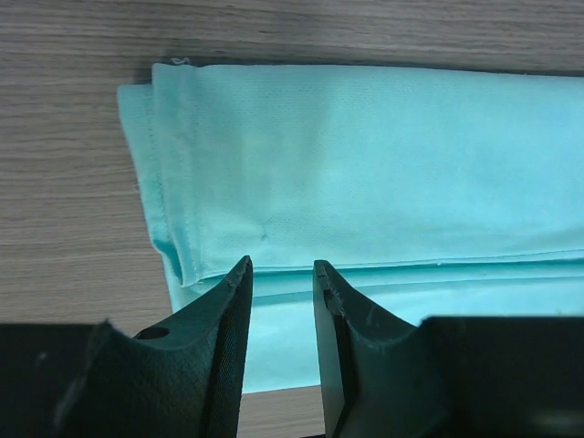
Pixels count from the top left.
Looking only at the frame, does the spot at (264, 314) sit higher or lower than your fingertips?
The spot at (264, 314) is lower in the frame.

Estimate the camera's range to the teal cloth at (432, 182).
193 mm or so.

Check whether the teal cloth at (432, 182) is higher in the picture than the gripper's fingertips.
Yes.

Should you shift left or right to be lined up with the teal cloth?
Right!

